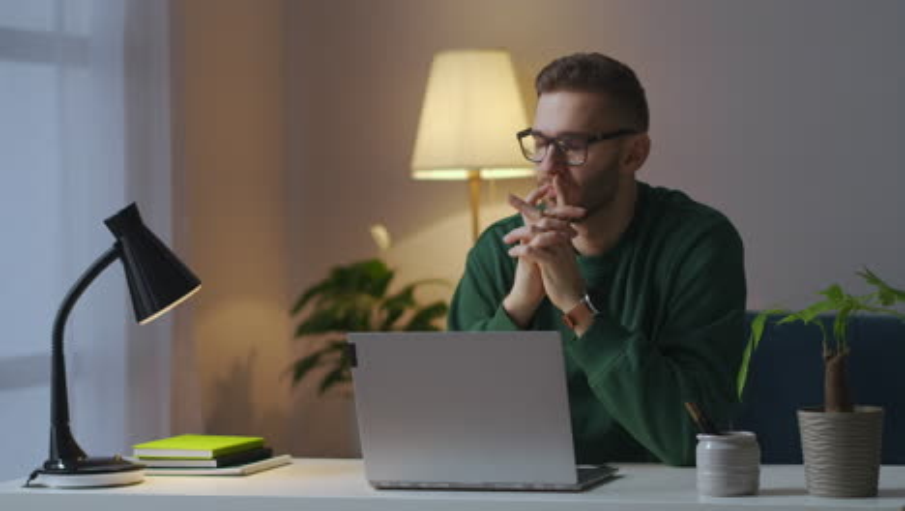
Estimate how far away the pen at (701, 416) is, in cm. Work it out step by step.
Edge pixels: (687, 401), (711, 434)
True span parallel to the image plane: about 6.0 cm
Span in the image = sqrt((711 - 687)^2 + (434 - 401)^2) = 41 px
Focal length: about 2520 px
Distance from the camera = focal length * true span / span in the image = 2520 * 6.0 / 41 = 368.8 cm
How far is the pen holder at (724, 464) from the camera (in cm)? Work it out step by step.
Edge pixels: (729, 431), (728, 496)
True span parallel to the image plane: about 9.6 cm
Span in the image = sqrt((729 - 728)^2 + (496 - 431)^2) = 65 px
Distance from the camera = focal length * true span / span in the image = 2520 * 9.6 / 65 = 372.2 cm
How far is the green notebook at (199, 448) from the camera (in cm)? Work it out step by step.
Edge pixels: (133, 446), (262, 446)
True span parallel to the image plane: about 20.9 cm
Span in the image = 262 - 133 = 129 px
Distance from the camera = focal length * true span / span in the image = 2520 * 20.9 / 129 = 408.3 cm
